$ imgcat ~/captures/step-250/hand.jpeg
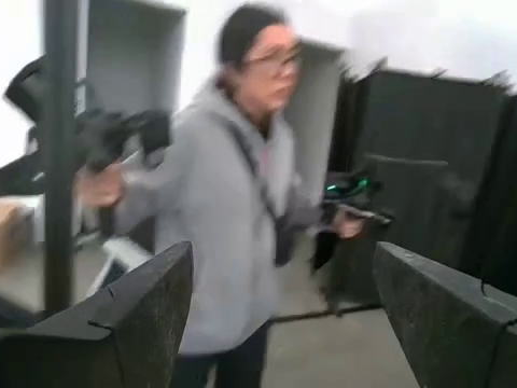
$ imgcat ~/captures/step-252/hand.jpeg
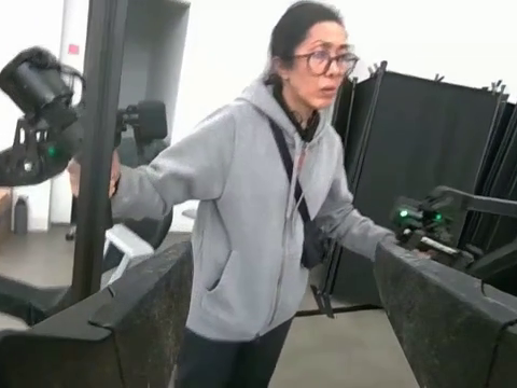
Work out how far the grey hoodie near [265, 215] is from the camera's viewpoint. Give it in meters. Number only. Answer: 0.82
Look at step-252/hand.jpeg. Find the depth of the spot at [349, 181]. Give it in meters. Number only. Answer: 2.47
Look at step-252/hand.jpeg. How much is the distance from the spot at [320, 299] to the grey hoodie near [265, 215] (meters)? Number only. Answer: 2.10
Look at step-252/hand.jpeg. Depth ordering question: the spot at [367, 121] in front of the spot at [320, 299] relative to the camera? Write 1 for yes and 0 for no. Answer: 1
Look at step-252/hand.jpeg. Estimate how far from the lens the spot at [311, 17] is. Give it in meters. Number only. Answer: 0.70
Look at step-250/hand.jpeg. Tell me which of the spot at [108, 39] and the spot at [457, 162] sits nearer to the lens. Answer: spot at [457, 162]
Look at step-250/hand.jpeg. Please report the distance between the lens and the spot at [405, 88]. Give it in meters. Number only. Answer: 2.29
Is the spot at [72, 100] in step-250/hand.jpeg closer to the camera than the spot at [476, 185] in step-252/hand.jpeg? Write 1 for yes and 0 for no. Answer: 1
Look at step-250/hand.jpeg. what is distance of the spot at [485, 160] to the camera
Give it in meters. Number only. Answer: 2.44
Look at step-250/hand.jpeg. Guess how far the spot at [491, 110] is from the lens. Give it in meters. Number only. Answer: 2.39
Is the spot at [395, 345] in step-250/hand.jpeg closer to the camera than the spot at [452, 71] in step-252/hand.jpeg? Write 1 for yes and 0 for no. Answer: 1
